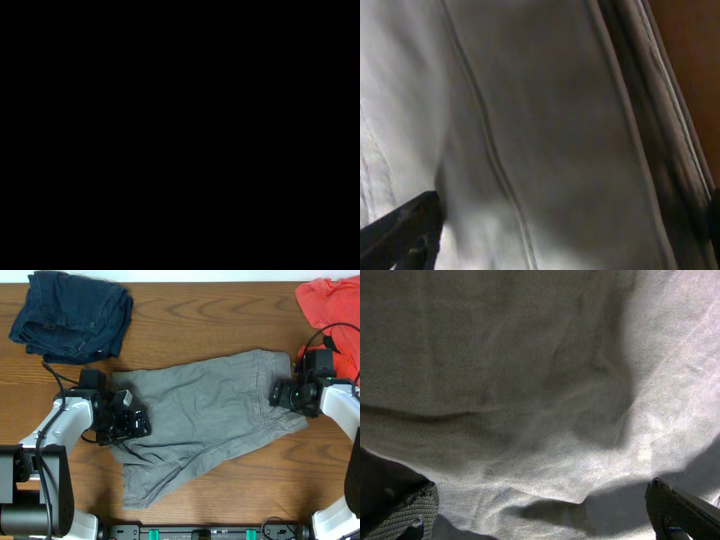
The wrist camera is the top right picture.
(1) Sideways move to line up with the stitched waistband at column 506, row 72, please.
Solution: Left 19mm.
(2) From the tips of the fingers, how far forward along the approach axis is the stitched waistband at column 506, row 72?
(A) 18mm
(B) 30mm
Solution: (A)
